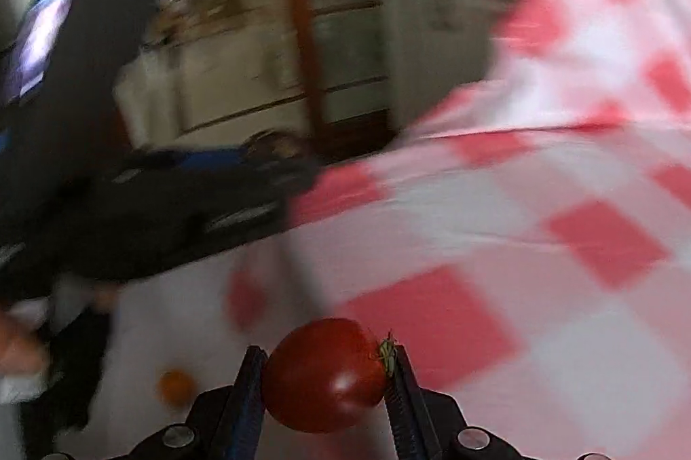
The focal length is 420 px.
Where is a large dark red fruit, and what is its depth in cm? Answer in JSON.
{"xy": [324, 374], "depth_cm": 10.1}
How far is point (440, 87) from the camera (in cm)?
112.4
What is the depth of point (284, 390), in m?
0.10
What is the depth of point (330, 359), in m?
0.10
